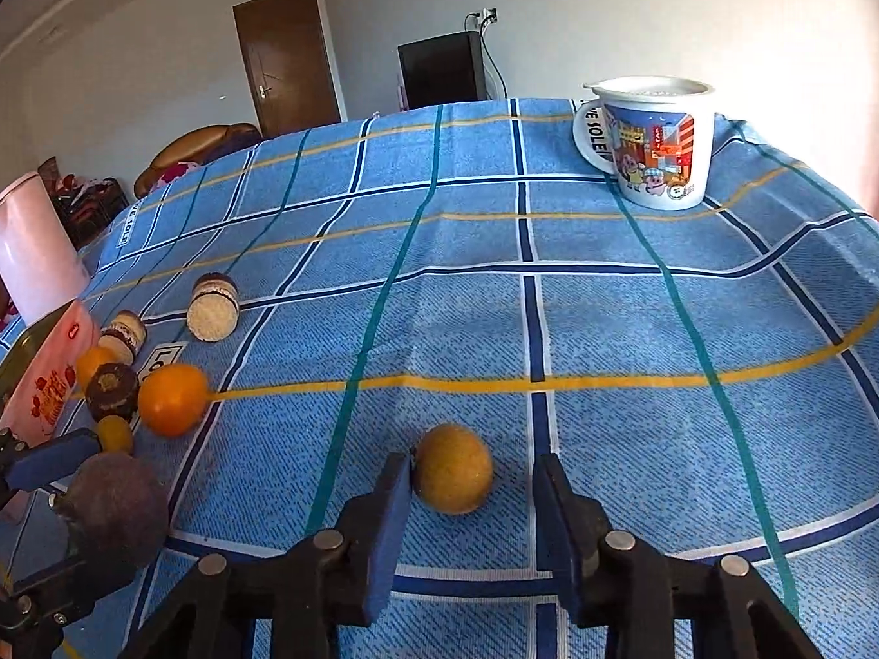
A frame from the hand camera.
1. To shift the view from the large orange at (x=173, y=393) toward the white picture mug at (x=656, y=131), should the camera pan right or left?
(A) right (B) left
A
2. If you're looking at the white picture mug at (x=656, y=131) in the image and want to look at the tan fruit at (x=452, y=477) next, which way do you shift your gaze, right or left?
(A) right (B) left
B
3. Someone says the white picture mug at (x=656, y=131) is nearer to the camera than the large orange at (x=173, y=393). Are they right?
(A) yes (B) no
B
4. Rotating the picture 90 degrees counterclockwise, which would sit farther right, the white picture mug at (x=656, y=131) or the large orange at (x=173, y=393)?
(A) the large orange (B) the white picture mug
A
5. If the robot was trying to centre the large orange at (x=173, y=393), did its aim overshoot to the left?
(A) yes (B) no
B
